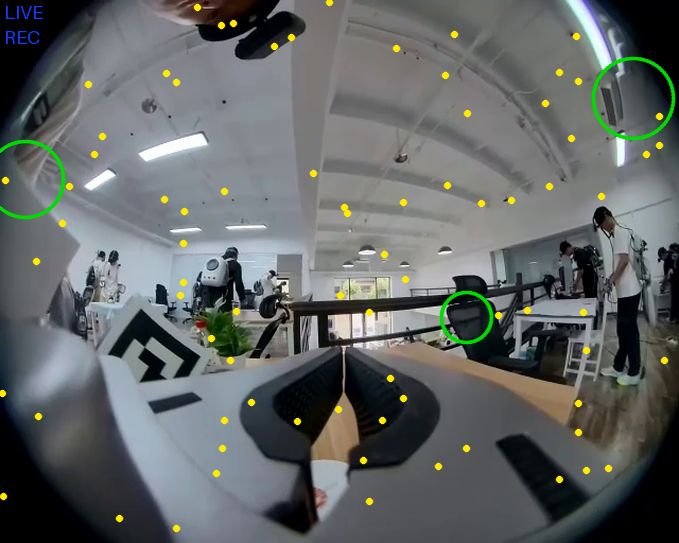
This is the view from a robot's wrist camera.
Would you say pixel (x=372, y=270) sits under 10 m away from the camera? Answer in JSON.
{"estimate": true}
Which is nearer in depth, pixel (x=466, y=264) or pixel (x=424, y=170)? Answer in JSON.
{"estimate": "pixel (x=424, y=170)"}
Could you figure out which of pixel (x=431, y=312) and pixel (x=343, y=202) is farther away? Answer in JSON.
{"estimate": "pixel (x=431, y=312)"}
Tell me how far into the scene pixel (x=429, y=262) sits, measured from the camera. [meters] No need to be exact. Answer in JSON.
{"estimate_m": 6.5}
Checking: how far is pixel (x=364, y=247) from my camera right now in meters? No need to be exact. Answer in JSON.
{"estimate_m": 4.4}
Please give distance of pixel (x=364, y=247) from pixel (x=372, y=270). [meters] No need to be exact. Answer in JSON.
{"estimate_m": 2.4}
